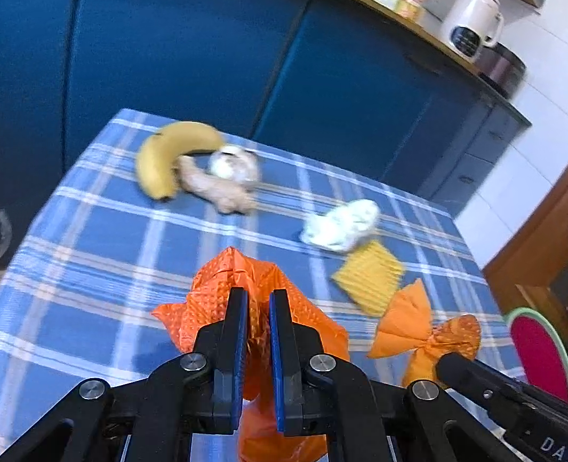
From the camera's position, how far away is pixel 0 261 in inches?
20.47

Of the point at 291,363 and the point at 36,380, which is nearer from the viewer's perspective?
the point at 291,363

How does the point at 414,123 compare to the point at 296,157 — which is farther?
the point at 414,123

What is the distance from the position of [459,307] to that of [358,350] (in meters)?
0.18

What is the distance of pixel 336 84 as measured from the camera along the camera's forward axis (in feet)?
2.13

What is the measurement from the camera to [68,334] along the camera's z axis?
17.2 centimetres

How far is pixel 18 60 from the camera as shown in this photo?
335mm

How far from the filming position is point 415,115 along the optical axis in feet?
2.70

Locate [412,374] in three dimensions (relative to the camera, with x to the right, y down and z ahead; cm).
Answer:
(7.6, 8.5, 17.1)

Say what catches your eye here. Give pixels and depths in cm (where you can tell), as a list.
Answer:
- crumpled orange plastic bag (280, 450): 9.2 cm
- red chair (535, 349)
- banana (161, 162): 28.9 cm
- blue plaid table (98, 252): 22.5 cm

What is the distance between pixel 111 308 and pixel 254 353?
144 mm

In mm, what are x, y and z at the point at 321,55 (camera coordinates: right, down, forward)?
(79, -342, 578)

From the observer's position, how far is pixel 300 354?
0.09 metres

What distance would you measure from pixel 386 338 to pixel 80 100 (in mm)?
559

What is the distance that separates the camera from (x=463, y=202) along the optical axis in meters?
1.43

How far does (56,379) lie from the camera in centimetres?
14.8

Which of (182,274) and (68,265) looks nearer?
(68,265)

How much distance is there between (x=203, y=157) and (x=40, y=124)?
1.136ft
